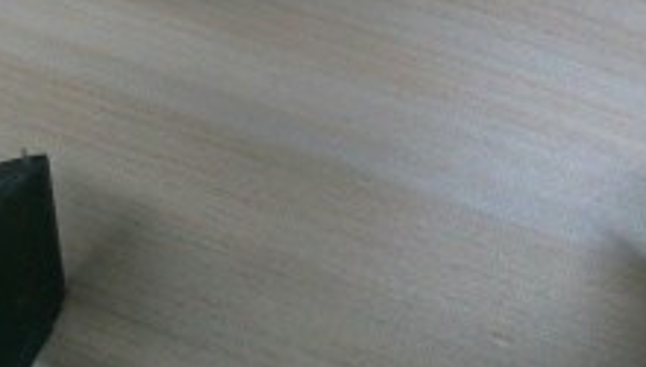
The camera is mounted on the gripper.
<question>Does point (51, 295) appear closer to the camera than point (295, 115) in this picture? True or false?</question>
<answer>True</answer>
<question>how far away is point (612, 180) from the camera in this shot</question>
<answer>10.7 cm</answer>
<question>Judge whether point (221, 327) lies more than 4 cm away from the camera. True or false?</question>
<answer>True</answer>
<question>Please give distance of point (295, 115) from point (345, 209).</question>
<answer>1.9 cm</answer>
